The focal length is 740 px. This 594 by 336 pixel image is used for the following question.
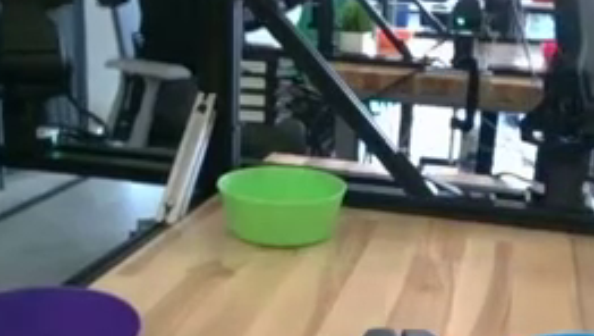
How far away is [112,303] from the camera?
448 mm

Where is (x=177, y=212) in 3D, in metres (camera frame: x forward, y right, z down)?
(0.735, -0.116, 0.045)

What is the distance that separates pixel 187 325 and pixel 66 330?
8.7 centimetres

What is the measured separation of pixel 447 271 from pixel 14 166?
0.546m

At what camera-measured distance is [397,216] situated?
29.97 inches

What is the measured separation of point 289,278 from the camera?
596 mm

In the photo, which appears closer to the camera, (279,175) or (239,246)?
(239,246)

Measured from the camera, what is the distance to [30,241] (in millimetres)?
2977

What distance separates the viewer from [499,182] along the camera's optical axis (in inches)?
31.88

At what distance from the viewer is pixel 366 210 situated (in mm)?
776

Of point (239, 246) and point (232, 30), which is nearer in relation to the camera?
point (239, 246)

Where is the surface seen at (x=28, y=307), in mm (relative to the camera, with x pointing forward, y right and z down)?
(455, -164, 86)

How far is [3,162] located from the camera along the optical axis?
90.2cm

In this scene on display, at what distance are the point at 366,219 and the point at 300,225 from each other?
115 millimetres

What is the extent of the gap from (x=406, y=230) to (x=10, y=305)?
1.289ft

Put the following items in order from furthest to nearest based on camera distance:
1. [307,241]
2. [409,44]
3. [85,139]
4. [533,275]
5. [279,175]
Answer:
1. [409,44]
2. [85,139]
3. [279,175]
4. [307,241]
5. [533,275]

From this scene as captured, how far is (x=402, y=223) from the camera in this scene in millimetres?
738

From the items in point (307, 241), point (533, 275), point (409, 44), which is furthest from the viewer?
point (409, 44)

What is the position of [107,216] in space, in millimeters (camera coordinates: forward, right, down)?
(3332, -836, 223)

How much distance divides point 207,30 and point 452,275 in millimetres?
364

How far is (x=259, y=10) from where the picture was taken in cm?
76.5

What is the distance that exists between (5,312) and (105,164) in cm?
43.4
